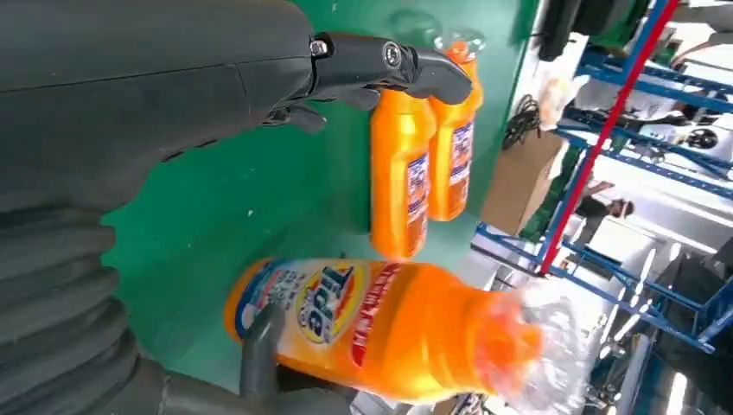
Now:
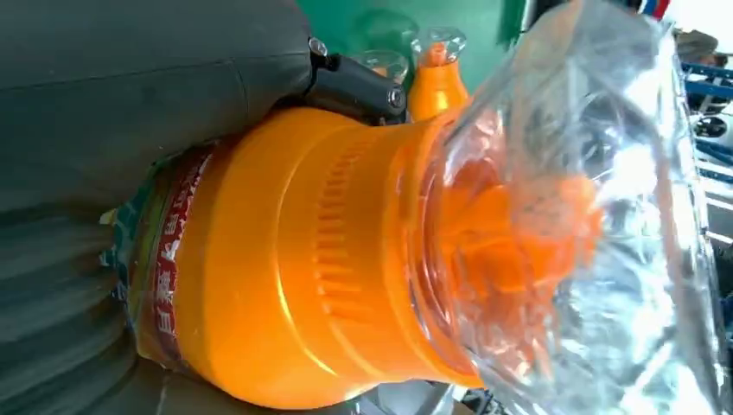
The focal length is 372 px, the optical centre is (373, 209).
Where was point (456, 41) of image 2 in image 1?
[477, 42]
